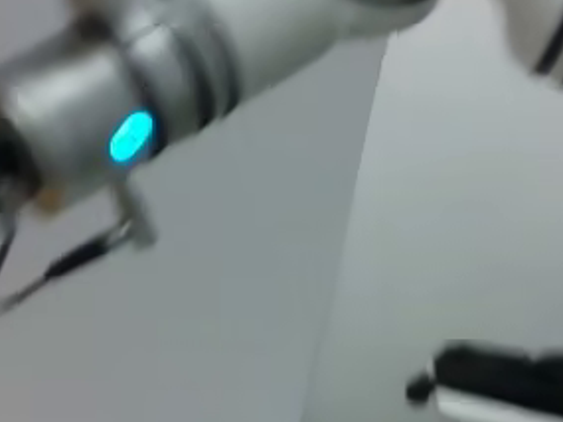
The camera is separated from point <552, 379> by 2.096 metres.
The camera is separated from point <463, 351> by 2.222 metres.
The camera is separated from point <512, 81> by 2.652 metres.
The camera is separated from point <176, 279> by 0.815 metres.
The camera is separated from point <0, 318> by 0.823 metres.
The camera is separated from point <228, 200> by 0.812 metres.
